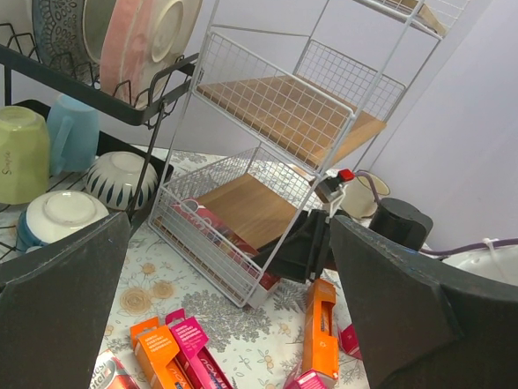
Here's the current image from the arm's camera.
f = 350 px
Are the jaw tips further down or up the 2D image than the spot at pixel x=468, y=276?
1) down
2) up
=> 2)
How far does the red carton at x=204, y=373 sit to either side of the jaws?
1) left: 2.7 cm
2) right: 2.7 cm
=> 1)
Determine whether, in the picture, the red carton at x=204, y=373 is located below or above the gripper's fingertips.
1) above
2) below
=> 2)
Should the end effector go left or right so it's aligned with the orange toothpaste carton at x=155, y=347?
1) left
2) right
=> 1)
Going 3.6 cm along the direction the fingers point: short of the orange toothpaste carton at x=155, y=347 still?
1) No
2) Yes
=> 1)
